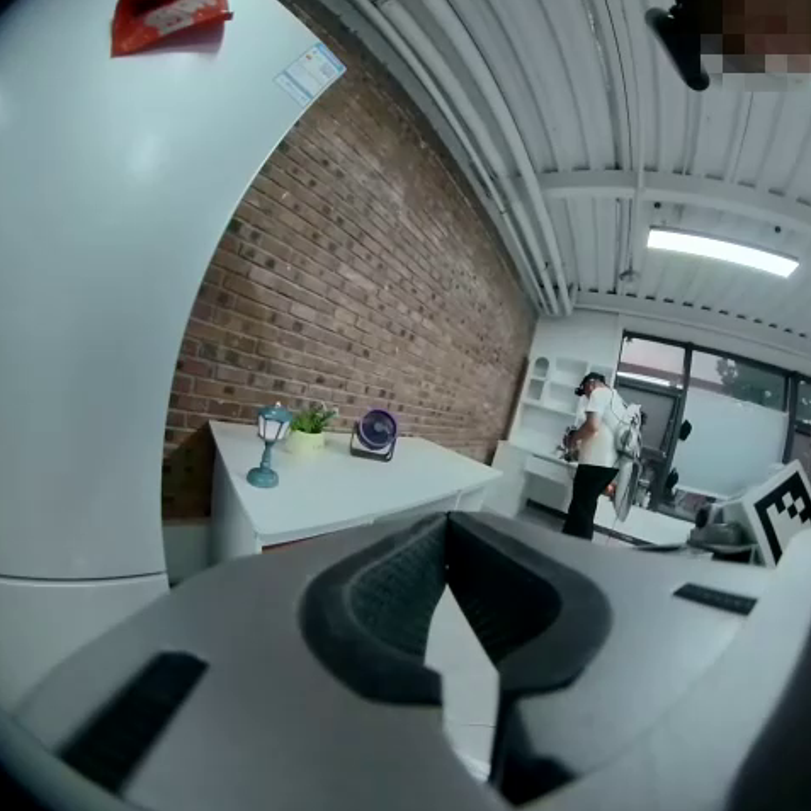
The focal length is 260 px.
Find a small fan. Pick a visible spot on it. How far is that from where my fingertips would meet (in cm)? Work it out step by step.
Where the fingertips would meet: at (457, 508), depth: about 11.0 cm
Small fan: at (376, 432), depth: about 91.5 cm
Forward = object depth - fingertip depth = 91.5 - 11.0 = 80.5 cm
Right of the fingertips: about -24.1 cm
Down from the fingertips: about 10.0 cm
Distance = sqrt(forward^2 + right^2 + down^2) = sqrt(80.5^2 + (-24.1)^2 + 10.0^2) = 84.6 cm
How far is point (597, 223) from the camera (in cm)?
179.2
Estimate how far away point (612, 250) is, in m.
2.032
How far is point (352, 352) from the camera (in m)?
1.120
